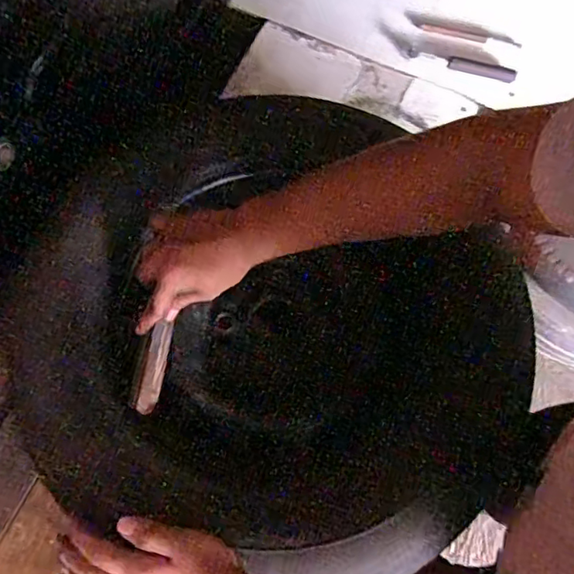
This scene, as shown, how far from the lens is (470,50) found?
86.9 cm

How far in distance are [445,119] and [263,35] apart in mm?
306

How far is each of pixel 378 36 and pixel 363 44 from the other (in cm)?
2.6

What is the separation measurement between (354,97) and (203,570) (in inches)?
26.50

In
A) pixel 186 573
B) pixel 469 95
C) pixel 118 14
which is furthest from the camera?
pixel 469 95

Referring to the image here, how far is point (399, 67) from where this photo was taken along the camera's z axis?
86.3 centimetres

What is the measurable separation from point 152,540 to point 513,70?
2.679 feet

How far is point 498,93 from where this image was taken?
863 mm

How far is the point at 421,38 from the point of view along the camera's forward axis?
871 millimetres

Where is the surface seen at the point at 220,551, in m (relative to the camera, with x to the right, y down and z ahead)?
(-0.055, 0.220, 0.461)

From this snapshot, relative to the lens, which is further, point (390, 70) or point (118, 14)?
point (390, 70)

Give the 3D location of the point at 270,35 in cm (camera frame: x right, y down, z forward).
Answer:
(-2.6, -38.6, 85.5)

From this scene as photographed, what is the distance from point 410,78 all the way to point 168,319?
1.837 feet

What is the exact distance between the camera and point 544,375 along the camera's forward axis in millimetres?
1361

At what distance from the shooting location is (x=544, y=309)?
47.75 inches

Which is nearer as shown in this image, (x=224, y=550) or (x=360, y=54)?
(x=224, y=550)

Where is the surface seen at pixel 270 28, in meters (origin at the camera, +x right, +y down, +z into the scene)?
(-0.026, -0.400, 0.859)

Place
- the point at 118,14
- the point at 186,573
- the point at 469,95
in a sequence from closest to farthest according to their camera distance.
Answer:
1. the point at 186,573
2. the point at 118,14
3. the point at 469,95

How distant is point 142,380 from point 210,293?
118 mm

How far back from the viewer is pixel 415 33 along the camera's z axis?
0.869 meters

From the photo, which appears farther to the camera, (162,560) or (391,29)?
(391,29)

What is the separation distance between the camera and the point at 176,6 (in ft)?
2.618

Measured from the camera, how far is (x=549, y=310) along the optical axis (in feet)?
3.964
